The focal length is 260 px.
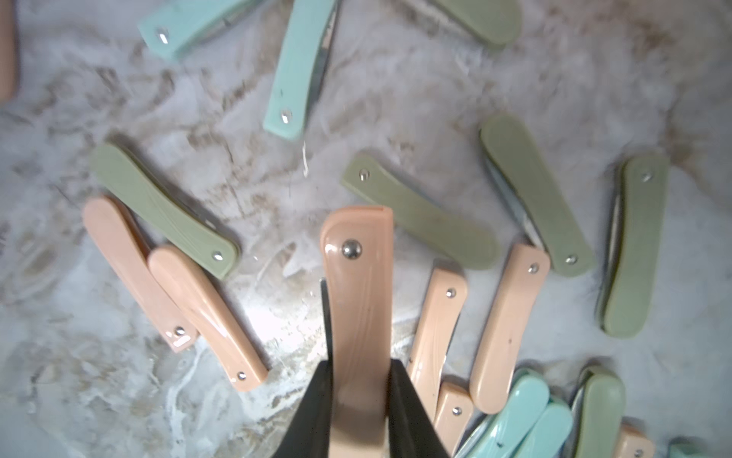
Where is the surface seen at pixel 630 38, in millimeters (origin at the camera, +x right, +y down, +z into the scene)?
(148, -96, 140)

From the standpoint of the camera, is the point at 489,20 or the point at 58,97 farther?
the point at 58,97

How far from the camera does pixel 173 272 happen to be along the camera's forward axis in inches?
6.02

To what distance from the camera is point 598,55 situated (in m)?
0.142

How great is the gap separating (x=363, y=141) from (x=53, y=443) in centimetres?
28.8

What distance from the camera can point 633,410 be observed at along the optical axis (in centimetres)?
16.5

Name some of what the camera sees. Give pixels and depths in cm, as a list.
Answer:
- peach knife (358,278): 8.0 cm

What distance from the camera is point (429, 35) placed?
143 mm

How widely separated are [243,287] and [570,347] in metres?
0.211

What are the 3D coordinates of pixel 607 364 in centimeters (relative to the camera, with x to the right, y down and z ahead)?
(15.7, 8.1, 16.3)

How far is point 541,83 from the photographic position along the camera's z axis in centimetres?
14.4

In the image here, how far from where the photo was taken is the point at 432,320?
153mm

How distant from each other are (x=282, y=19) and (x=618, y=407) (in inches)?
11.40

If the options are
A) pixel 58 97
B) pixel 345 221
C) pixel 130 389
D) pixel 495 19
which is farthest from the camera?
pixel 130 389

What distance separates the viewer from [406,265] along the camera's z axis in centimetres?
15.9

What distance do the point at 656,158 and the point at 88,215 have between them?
32.3cm

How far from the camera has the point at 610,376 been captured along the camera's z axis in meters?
0.154

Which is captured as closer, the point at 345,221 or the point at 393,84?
the point at 345,221
